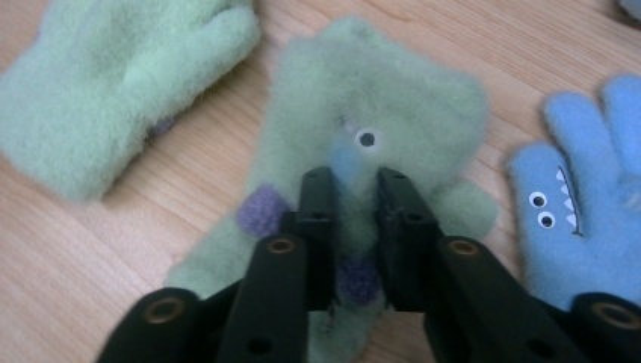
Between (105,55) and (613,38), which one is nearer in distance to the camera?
(105,55)

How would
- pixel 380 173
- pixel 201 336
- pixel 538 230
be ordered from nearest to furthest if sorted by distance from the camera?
1. pixel 201 336
2. pixel 380 173
3. pixel 538 230

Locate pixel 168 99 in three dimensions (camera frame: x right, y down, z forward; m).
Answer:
(-0.050, -0.027, 0.108)

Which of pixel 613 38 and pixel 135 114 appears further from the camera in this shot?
pixel 613 38

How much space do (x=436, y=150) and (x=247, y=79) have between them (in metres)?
0.081

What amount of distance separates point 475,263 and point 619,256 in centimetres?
7.8

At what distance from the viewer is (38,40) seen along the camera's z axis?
0.117 m

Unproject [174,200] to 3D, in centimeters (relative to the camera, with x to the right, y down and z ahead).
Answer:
(-5.3, 0.7, 12.0)

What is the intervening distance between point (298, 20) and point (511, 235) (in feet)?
0.387

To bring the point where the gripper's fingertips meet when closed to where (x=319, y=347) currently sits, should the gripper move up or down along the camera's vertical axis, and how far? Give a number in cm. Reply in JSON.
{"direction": "down", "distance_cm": 3.5}

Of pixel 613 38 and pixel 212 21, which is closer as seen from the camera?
pixel 212 21

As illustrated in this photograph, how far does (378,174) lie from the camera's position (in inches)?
3.49

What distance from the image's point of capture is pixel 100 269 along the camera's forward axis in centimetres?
11.5

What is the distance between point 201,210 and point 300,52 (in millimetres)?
66

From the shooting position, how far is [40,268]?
11.5cm

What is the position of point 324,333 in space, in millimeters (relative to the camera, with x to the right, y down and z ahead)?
(1, 39, 83)

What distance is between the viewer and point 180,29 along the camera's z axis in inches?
4.37

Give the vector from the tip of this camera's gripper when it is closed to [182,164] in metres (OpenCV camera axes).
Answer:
(-0.061, -0.013, 0.011)

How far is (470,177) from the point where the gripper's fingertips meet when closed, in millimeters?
48

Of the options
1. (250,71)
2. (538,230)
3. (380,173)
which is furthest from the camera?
(250,71)

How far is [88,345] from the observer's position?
109 mm

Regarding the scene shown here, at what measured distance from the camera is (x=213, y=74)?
10.9 cm

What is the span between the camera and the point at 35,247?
0.384 ft

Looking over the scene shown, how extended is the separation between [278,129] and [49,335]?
105 millimetres

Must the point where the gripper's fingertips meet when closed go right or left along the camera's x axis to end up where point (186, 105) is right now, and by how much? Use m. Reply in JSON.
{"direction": "left", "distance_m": 0.054}

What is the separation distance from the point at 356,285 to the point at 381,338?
0.037m

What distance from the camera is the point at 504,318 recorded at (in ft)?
0.162
